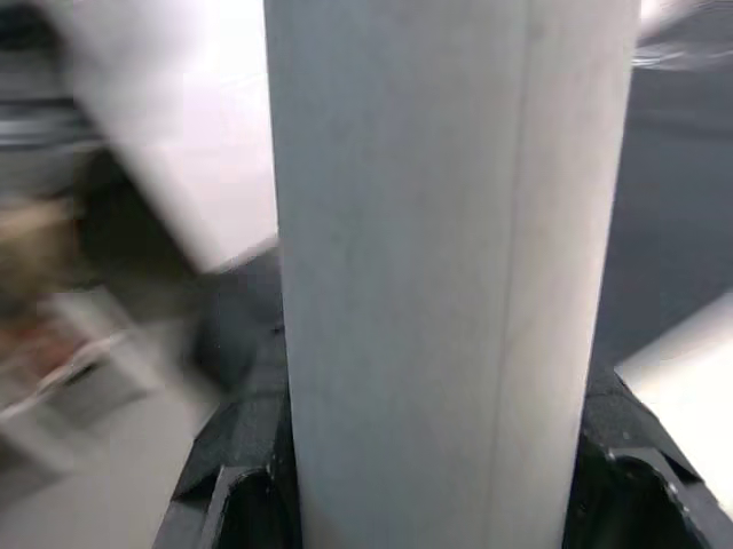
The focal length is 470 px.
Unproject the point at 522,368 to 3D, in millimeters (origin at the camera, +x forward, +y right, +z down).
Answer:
(53, 18, 11)

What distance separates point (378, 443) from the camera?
54mm

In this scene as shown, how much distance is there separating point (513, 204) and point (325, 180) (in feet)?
0.068

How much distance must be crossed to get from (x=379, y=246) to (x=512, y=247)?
0.015 metres

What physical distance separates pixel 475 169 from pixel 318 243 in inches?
0.75

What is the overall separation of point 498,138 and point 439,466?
0.124ft

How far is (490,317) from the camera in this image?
0.051 meters

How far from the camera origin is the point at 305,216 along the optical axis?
54mm

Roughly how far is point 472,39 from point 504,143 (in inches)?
0.43

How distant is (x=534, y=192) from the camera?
0.166 ft

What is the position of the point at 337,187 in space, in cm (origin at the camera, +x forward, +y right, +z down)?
(5.1, -0.3, -0.9)

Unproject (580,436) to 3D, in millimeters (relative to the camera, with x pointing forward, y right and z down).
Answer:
(61, 29, 22)

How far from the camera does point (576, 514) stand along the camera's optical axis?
0.207ft

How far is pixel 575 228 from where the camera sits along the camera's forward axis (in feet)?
0.174

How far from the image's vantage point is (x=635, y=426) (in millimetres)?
61

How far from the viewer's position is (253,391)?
0.225 feet

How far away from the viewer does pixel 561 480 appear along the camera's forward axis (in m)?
0.061
